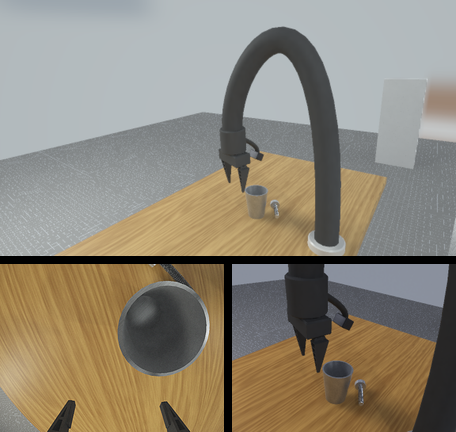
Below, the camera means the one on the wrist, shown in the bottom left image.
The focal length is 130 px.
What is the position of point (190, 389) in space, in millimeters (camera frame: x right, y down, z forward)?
(149, 75, 215)

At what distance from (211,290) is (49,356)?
0.851 ft

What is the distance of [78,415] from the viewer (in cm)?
24.6

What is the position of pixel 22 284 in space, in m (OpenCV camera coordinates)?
(-0.123, -0.090, 0.143)

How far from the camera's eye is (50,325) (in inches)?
6.65

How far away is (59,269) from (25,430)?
9.097ft

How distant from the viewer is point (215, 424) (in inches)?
11.14

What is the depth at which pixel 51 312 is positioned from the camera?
162 mm

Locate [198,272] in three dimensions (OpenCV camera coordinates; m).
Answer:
(0.116, -0.102, 0.135)

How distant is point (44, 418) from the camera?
258 mm

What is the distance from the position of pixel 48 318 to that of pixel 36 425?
295mm

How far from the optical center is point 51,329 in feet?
0.562

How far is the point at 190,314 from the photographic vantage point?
0.098 metres

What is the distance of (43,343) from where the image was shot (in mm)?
180

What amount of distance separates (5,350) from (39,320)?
0.316ft

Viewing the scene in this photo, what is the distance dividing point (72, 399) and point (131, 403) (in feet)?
0.357

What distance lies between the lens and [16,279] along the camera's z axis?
139 mm
